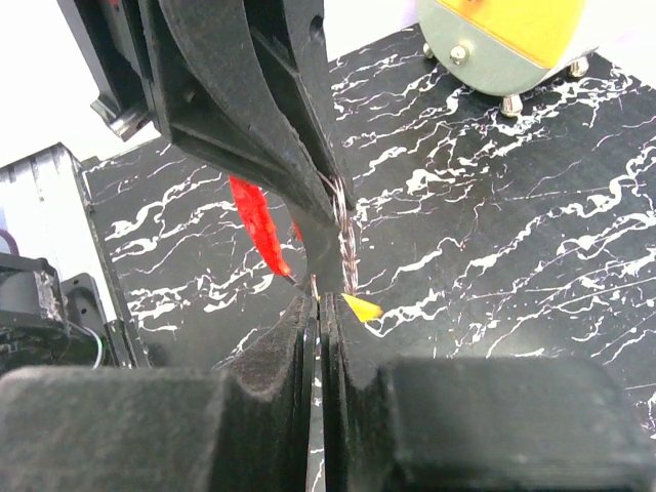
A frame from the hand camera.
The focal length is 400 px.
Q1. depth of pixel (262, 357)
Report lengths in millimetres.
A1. Its depth is about 87 mm.

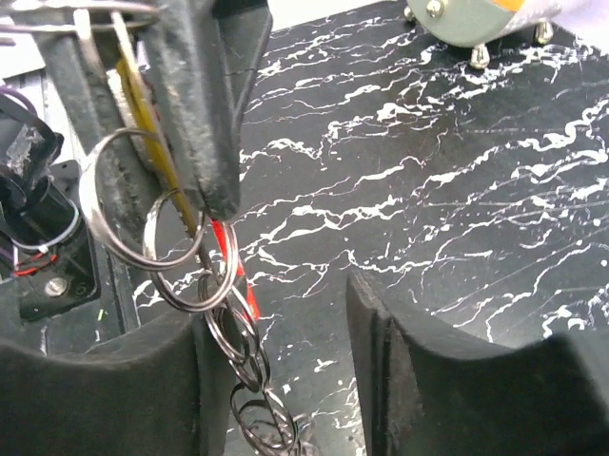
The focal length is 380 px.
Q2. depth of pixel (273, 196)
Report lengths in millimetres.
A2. Its depth is about 409 mm.

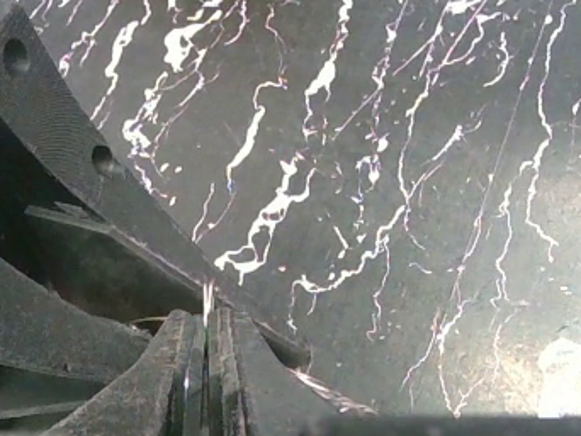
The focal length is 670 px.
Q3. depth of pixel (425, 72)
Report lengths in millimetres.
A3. Its depth is about 446 mm.

